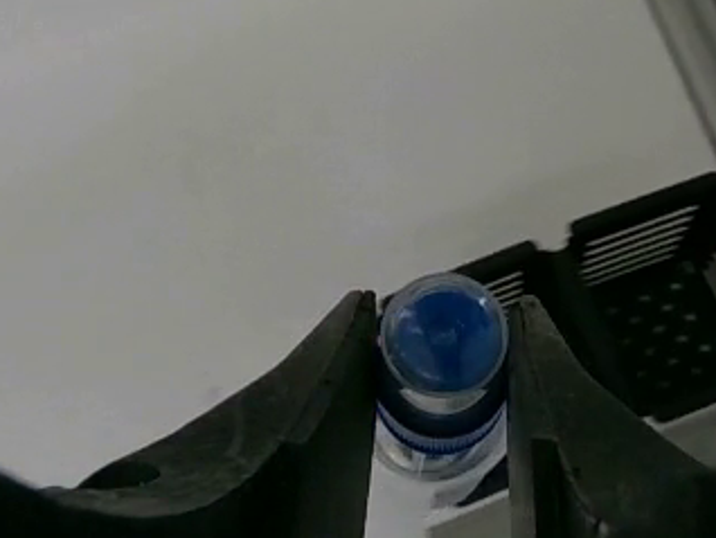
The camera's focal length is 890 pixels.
Prompt: At what distance from the camera does the blue cap at <442, 386> appear?
[A] 2 in
[B] 5 in
[C] 1 in
Response: [B]

Prompt: What is the distance between the camera and the spot at pixel <271, 131>?
[A] 43 in
[B] 20 in
Response: [B]

Prompt: Say which is more distant from the camera: the spot at pixel <546, 34> or the spot at pixel <291, 431>.
[A] the spot at pixel <546, 34>
[B] the spot at pixel <291, 431>
Response: [A]

Prompt: Which is the far one, the spot at pixel <433, 282> or the spot at pixel <640, 133>?
[A] the spot at pixel <640, 133>
[B] the spot at pixel <433, 282>
Response: [A]

